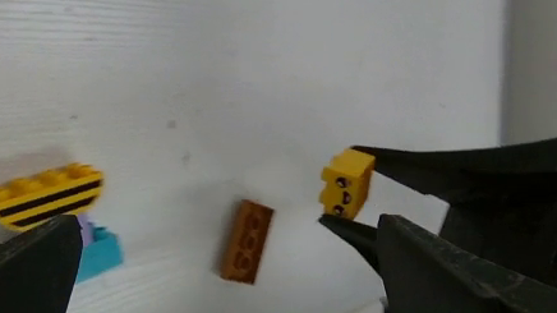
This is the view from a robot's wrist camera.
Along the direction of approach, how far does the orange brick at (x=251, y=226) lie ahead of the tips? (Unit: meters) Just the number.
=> 0.133
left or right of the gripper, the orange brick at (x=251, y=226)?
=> right
